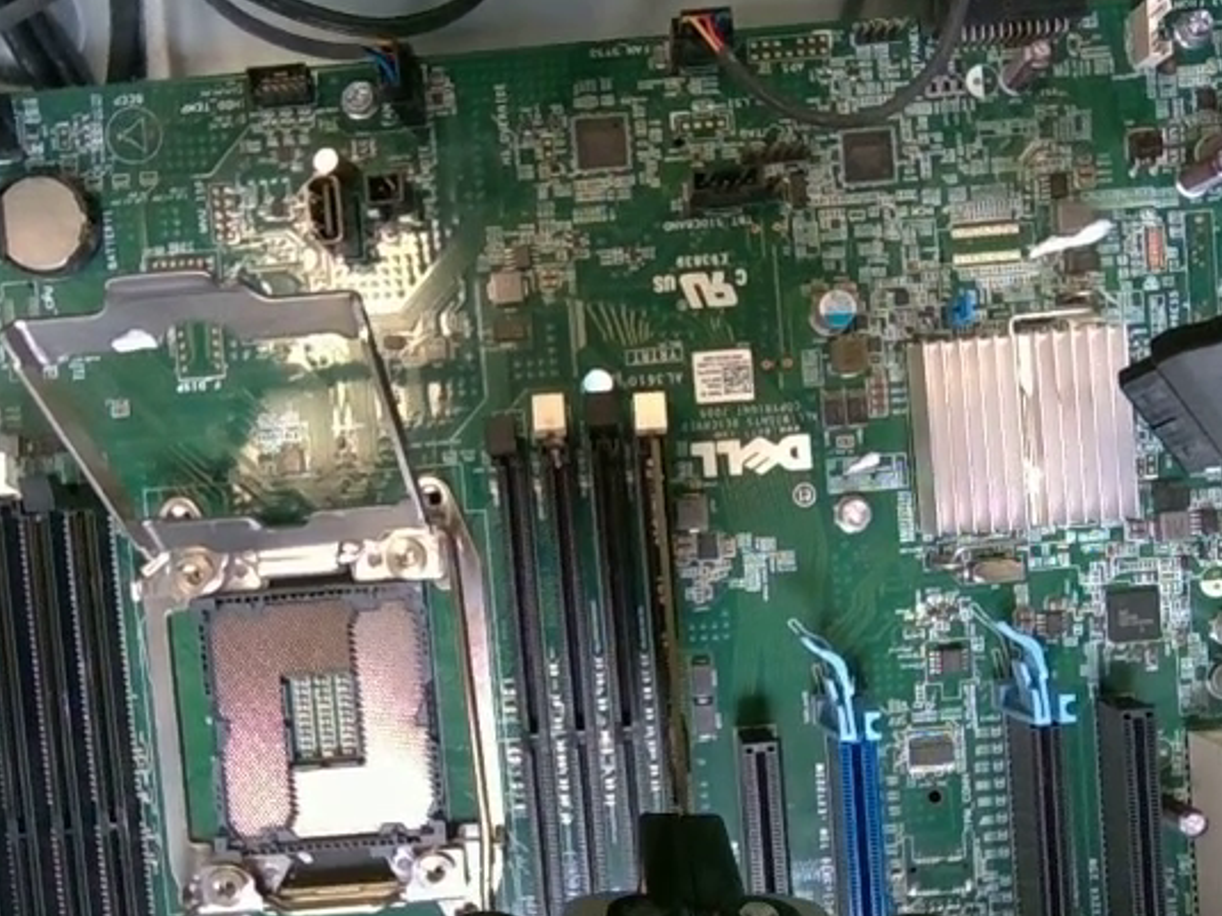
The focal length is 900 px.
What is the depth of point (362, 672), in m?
0.20
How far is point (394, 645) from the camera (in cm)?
20.1
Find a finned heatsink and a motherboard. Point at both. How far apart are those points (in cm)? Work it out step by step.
Finned heatsink: pixel (1022, 414), depth ≈ 19.1 cm
Motherboard: pixel (444, 464), depth ≈ 20.2 cm
Difference in the image plane ≈ 12.5 cm
Depth difference = 20.2 - 19.1 = 1.1 cm
Total distance = √(difference in the image plane² + depth difference²) = √(12.5² + 1.1²) = 12.5 cm
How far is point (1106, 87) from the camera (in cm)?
19.8
